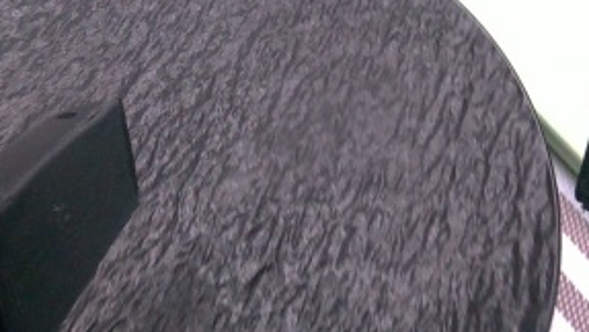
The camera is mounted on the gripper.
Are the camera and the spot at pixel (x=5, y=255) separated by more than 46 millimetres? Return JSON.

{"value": true}

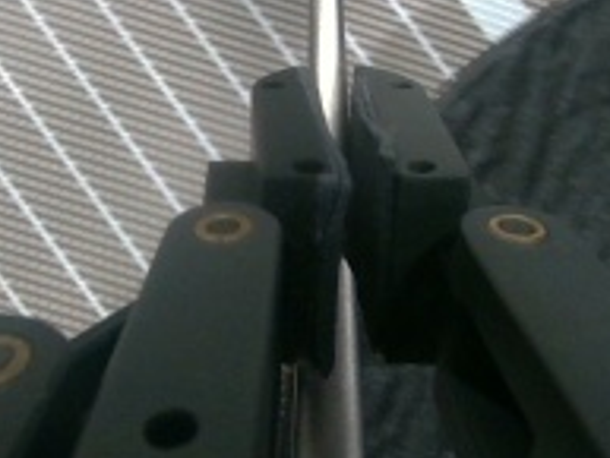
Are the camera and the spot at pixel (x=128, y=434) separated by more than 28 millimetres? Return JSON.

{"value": true}

